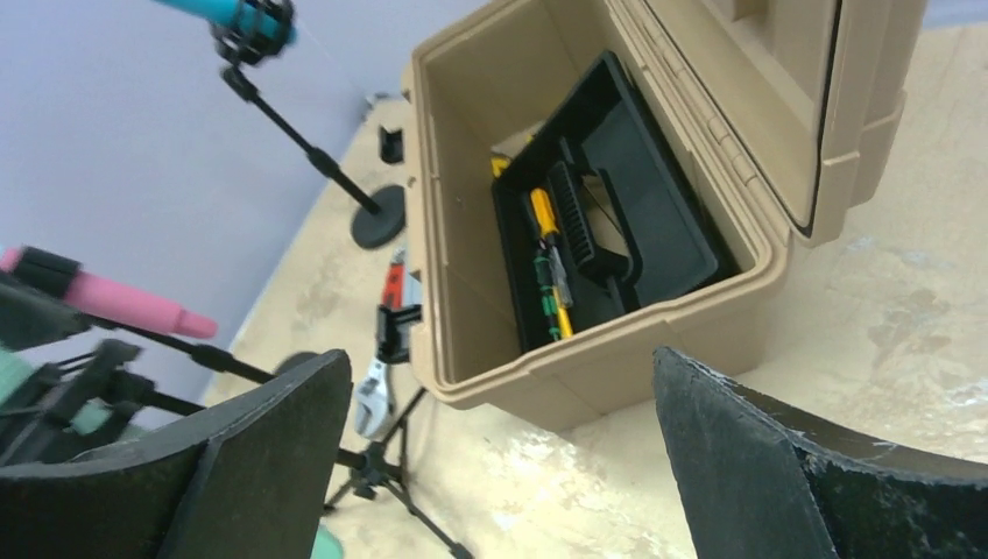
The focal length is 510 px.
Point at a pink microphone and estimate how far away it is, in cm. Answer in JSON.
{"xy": [107, 299], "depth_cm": 43.5}
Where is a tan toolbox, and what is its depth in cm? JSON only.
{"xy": [770, 76], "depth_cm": 29.1}
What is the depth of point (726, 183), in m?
0.306
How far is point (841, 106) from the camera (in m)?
0.177
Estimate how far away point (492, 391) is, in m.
0.327
